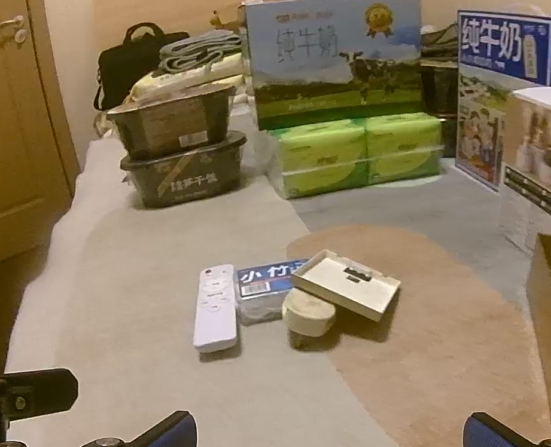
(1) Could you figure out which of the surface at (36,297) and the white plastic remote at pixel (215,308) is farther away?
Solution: surface at (36,297)
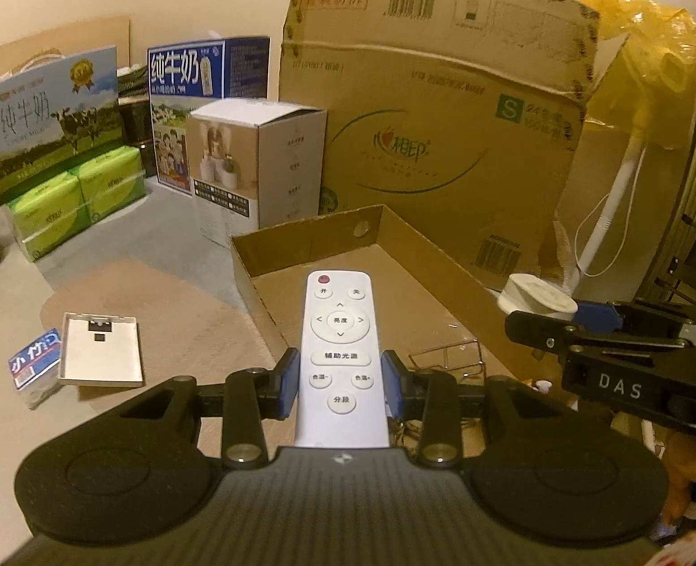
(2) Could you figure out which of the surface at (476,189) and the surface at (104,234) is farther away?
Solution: surface at (104,234)
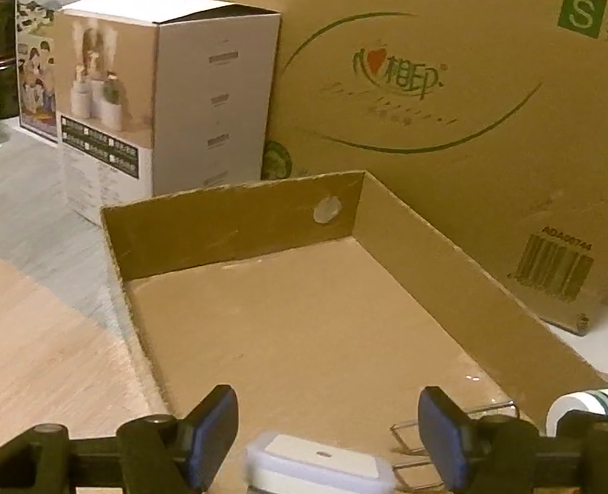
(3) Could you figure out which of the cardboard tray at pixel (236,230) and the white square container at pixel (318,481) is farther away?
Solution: cardboard tray
